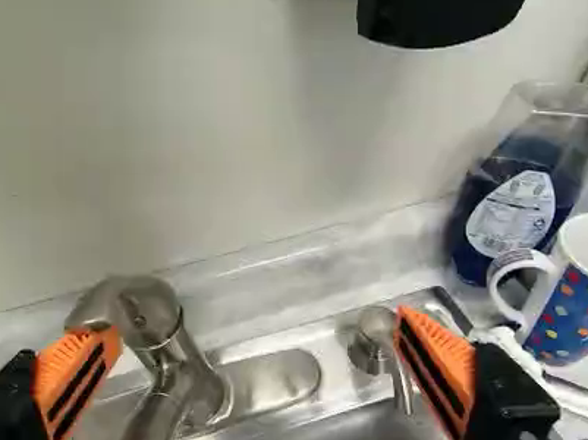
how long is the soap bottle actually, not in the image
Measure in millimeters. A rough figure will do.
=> Roughly 208 millimeters
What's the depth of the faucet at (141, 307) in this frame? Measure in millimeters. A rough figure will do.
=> Roughly 235 millimeters
